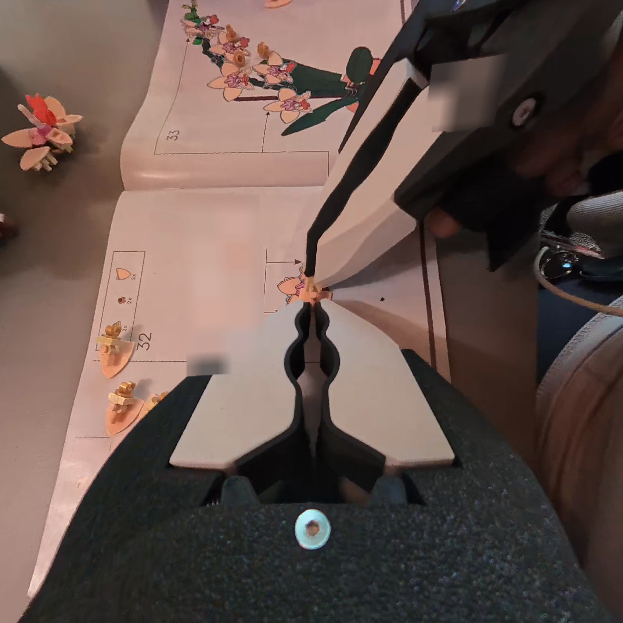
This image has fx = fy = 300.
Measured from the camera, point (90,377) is 0.145 m away.
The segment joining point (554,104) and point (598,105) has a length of 0.035 m.
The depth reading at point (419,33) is 0.116 m.
